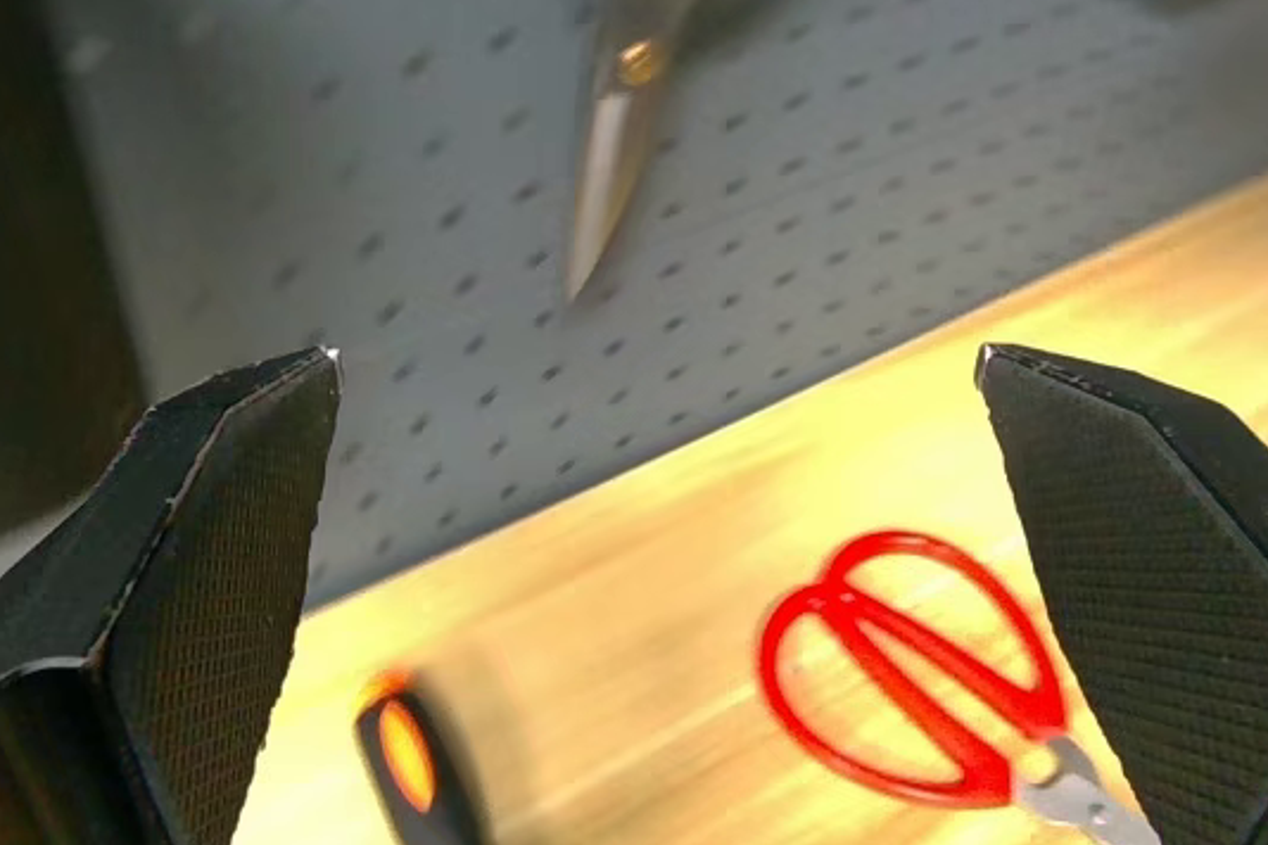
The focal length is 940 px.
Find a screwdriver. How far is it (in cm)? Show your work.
Location: (423, 793)
Edges: (378, 792), (449, 759)
Size in pixels = √((449 - 378)² + (792 - 759)²) = 78 px
True size ≈ 2.2 cm
Distance from the camera = focal length · true size / size in pixels = 940 · 2.2 / 78 = 26.5 cm
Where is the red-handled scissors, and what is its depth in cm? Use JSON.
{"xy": [856, 634], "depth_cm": 29.7}
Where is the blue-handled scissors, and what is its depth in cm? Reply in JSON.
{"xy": [630, 46], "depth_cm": 25.5}
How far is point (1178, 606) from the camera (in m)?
0.07
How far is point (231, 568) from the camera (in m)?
0.07
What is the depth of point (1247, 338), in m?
0.37
